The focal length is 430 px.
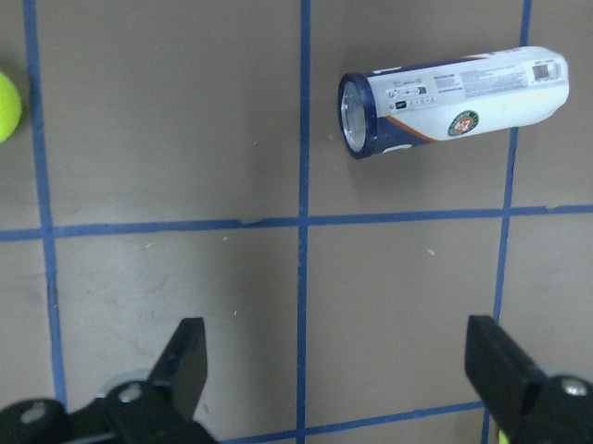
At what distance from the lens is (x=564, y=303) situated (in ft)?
1.78

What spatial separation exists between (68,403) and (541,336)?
0.55m

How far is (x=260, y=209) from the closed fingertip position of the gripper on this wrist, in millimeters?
288

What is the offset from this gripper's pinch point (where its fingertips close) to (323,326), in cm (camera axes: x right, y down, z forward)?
(1.0, 7.8, 31.7)

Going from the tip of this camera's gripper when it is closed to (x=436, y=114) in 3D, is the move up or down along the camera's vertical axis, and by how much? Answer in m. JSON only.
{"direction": "up", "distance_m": 0.133}

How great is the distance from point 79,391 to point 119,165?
0.23 metres

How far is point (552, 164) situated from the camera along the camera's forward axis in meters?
0.50

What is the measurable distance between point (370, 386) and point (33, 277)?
36.9cm

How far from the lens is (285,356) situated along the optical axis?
0.47m

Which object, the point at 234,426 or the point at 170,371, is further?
the point at 234,426

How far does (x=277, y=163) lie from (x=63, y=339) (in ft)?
0.88

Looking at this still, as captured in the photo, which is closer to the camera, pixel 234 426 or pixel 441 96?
pixel 441 96

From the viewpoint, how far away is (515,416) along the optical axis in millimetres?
109

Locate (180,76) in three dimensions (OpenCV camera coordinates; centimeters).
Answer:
(-11.4, -13.3, 40.0)

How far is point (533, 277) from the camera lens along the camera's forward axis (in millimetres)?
526

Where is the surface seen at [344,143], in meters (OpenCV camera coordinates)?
(0.041, -0.079, 0.445)

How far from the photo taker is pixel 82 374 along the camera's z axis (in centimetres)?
42.7

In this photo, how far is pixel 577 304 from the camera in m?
0.55

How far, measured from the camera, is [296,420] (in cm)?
48.8

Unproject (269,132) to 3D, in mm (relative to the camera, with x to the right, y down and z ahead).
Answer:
(-34, -86, 427)

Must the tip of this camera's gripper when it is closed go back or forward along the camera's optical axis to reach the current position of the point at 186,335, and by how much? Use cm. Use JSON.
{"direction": "back", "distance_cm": 3.0}

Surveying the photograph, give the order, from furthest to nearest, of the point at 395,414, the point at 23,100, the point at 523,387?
the point at 395,414, the point at 23,100, the point at 523,387

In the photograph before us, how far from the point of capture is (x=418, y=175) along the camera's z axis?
1.539 feet

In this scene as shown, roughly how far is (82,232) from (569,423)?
41.2 cm

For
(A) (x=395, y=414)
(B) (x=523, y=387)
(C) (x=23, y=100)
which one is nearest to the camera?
(B) (x=523, y=387)

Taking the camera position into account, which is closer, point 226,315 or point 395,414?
point 226,315

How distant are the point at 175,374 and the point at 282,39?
0.37 meters
